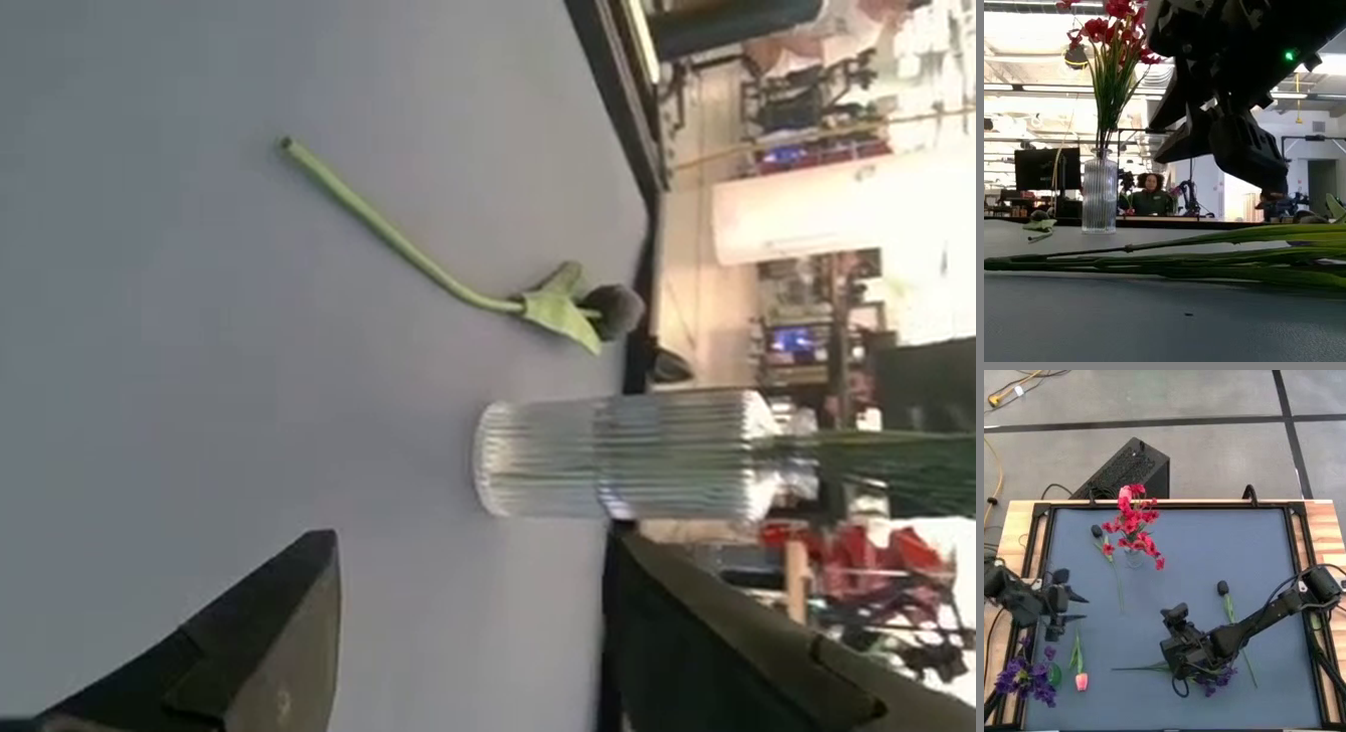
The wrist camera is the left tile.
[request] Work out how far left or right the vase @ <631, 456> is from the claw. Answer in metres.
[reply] 0.083 m to the right.
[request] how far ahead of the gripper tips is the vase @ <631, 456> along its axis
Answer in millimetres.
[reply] Roughly 195 mm.
